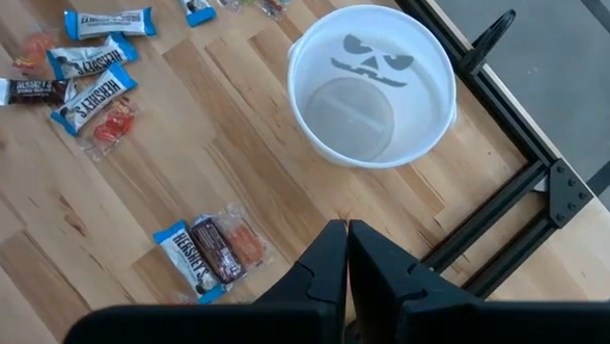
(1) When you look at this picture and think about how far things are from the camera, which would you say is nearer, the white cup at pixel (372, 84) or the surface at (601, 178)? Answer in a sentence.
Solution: Comparing the white cup at pixel (372, 84) with the surface at (601, 178), the nearer to the camera is the white cup at pixel (372, 84).
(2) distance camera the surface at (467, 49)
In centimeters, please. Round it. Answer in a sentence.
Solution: In this image, the depth of the surface at (467, 49) is roughly 41 cm.
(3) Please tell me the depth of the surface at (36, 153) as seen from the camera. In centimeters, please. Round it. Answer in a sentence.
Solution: The camera is separated from the surface at (36, 153) by 38 cm.
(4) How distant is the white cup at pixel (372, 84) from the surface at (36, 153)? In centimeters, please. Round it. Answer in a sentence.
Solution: The straight-line distance between the surface at (36, 153) and the white cup at pixel (372, 84) is 38 cm.
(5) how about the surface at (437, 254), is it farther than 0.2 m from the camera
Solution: Yes.
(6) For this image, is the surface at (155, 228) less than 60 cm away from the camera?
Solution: Yes.
